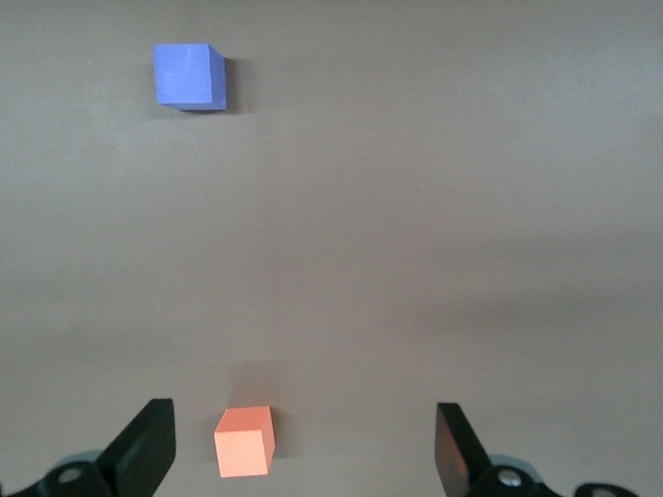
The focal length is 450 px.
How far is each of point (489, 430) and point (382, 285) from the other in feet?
0.847

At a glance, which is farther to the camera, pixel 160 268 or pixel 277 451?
pixel 277 451

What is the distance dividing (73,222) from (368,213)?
0.374m

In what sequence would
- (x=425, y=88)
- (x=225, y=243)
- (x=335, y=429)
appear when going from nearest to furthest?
(x=425, y=88) → (x=225, y=243) → (x=335, y=429)

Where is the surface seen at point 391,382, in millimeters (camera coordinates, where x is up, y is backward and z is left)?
(-181, -599, -82)

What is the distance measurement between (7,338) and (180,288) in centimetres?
24.8

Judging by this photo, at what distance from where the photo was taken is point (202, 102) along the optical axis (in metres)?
0.481

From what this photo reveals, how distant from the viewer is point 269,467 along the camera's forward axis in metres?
0.628

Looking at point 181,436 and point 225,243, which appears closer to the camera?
point 225,243

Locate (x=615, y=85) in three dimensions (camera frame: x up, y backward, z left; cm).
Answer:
(19.4, -52.1, -33.8)

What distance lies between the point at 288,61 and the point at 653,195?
0.478m

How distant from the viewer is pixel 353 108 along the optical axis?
1.748 feet

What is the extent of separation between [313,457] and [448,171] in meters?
0.430

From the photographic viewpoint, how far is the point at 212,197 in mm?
557

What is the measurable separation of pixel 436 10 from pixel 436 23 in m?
0.014

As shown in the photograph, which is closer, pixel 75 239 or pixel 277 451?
pixel 75 239

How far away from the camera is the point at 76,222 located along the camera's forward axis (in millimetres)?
566

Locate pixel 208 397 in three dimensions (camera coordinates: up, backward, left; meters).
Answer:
(-0.204, -0.609, 0.167)

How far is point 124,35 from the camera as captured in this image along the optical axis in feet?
1.716

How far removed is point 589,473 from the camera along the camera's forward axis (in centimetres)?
61.9

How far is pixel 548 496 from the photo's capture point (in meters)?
0.104

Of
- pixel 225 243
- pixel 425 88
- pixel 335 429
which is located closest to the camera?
pixel 425 88

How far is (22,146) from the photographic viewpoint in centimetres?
54.9
